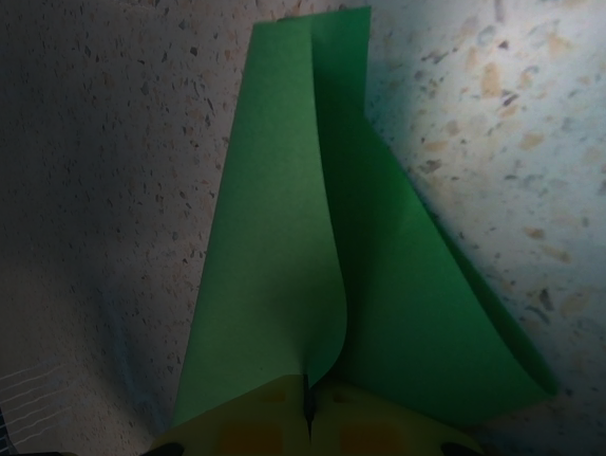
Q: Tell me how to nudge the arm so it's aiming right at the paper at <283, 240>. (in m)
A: 0.006 left and 0.036 up
